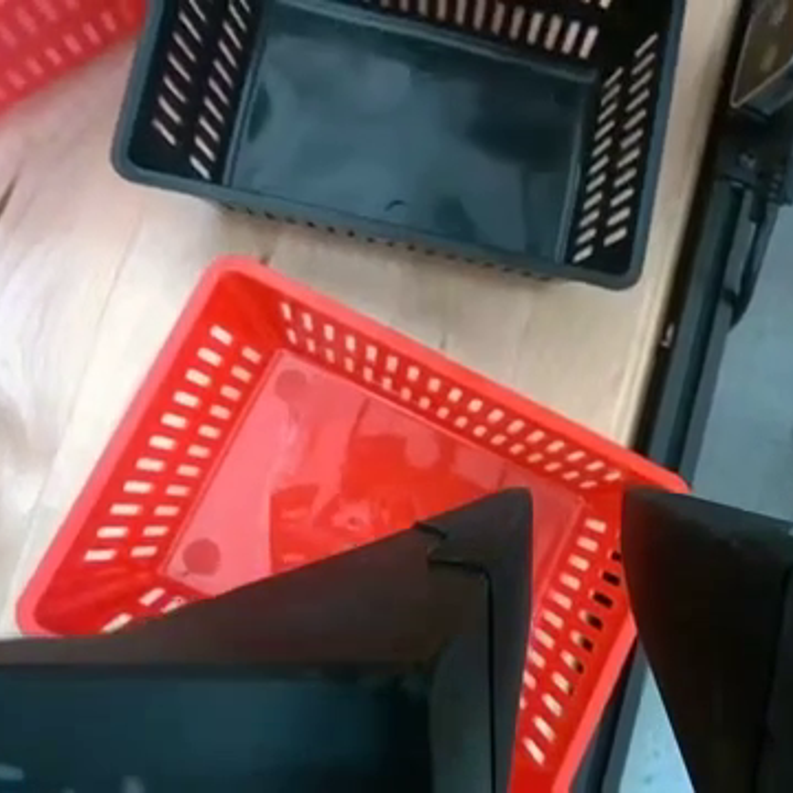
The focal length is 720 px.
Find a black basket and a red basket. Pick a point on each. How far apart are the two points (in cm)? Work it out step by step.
Black basket: pixel (432, 124), depth ≈ 27.4 cm
Red basket: pixel (309, 432), depth ≈ 25.6 cm
Difference across the image ≈ 12.5 cm
Depth difference = 27.4 - 25.6 = 1.8 cm
Straight-line distance = √(difference across the image² + depth difference²) = √(12.5² + 1.8²) = 12.6 cm
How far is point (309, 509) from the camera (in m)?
0.254
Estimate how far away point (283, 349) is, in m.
0.255
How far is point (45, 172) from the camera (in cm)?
24.9
